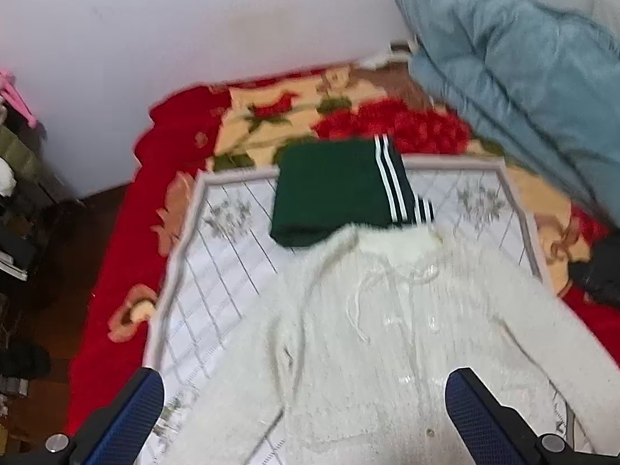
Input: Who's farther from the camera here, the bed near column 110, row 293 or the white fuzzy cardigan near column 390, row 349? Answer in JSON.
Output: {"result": "bed"}
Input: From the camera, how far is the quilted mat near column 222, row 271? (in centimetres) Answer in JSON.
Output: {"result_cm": 73.3}
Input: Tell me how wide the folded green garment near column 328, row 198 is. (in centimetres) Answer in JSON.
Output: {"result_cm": 28.8}
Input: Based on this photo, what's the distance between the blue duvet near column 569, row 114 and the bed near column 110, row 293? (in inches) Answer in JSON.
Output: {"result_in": 46.1}
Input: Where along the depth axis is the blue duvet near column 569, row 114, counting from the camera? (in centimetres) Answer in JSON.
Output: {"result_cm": 52.5}
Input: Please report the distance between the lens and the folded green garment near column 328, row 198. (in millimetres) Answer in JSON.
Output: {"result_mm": 685}
